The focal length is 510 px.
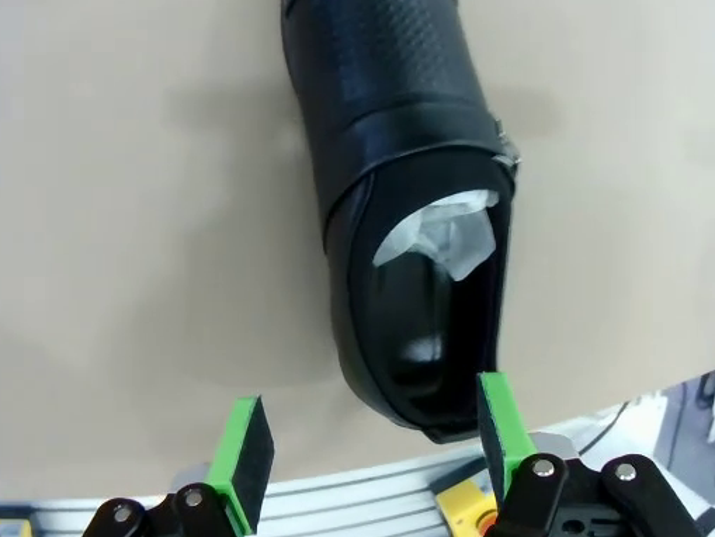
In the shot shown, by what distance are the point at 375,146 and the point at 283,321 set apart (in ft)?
0.404

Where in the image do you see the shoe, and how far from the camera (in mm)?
(395, 170), 172 mm

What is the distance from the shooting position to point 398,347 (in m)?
0.210

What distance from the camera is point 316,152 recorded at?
200 millimetres

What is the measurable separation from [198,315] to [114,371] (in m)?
0.057

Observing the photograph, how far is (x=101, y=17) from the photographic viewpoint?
200 millimetres

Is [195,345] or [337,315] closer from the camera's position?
[337,315]

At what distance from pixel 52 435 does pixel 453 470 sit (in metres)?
0.399

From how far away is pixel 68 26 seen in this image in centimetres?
19.6

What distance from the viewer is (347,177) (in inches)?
7.07

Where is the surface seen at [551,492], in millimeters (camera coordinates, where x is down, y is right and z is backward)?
(44, 38, -89)

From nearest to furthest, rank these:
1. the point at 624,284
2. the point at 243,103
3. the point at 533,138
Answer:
the point at 243,103 → the point at 533,138 → the point at 624,284

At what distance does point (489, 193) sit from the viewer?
17.7cm

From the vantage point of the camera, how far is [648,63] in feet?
0.969

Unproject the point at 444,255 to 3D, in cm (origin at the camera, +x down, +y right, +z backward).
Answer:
(-0.5, 3.4, -19.9)

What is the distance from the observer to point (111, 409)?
24.9 cm

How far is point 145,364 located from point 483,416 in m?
0.188

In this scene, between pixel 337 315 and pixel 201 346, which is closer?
pixel 337 315
